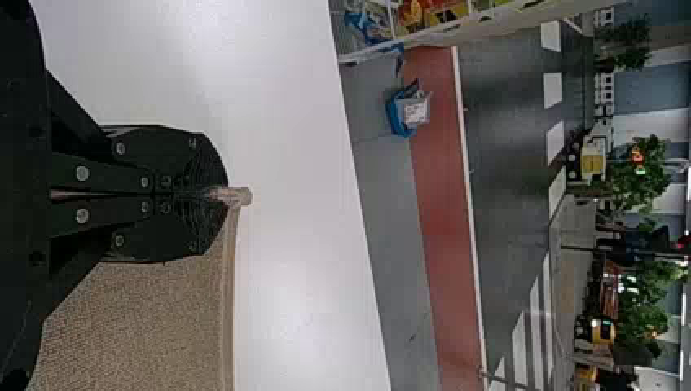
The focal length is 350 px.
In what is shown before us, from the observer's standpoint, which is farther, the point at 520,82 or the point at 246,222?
the point at 520,82

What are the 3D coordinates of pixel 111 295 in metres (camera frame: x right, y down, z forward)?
(-0.140, 0.061, 0.208)

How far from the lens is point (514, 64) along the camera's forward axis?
4.166 metres

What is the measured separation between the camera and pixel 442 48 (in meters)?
2.581

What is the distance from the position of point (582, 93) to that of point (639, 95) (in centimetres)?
301.1

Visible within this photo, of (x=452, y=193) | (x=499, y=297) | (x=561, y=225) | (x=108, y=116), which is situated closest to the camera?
(x=108, y=116)

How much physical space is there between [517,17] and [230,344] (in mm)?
2171

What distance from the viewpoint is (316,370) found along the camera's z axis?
13.36 inches

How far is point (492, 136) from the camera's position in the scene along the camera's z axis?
138.33 inches

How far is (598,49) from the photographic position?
36.419 feet

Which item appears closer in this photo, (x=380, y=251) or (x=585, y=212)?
(x=380, y=251)

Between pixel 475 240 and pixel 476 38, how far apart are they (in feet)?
5.469

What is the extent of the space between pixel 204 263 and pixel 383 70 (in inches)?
72.69

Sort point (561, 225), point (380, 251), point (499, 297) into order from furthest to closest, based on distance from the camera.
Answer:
1. point (561, 225)
2. point (499, 297)
3. point (380, 251)

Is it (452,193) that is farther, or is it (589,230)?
(589,230)

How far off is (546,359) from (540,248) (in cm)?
186.8

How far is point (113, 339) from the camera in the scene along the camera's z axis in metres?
0.209

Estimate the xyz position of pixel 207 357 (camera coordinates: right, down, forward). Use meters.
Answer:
(-0.101, 0.120, 0.256)

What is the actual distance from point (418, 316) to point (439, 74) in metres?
1.686

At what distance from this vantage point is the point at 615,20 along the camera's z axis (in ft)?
34.867

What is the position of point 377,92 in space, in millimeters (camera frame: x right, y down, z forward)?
(168, -544, 1882)

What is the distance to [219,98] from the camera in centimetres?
25.9

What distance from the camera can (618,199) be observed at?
23.762ft
